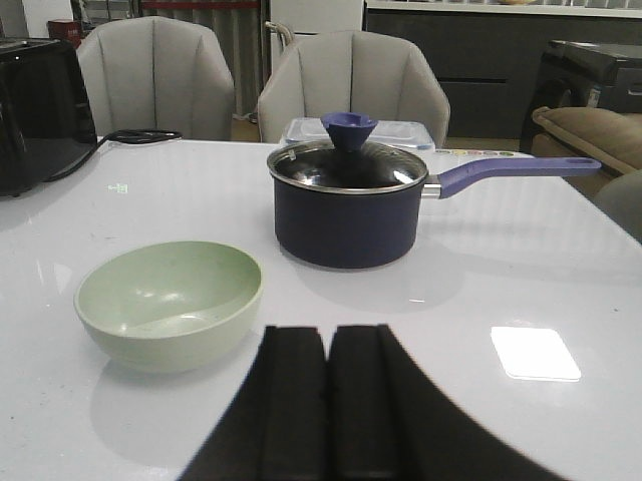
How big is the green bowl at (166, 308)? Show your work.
Actual size: about 12.3 cm
Opposite edges: (75, 307), (257, 307)
Size in pixels = 257 - 75 = 182 px
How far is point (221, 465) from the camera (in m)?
0.071
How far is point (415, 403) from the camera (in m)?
0.084
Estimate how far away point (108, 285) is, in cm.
39.7
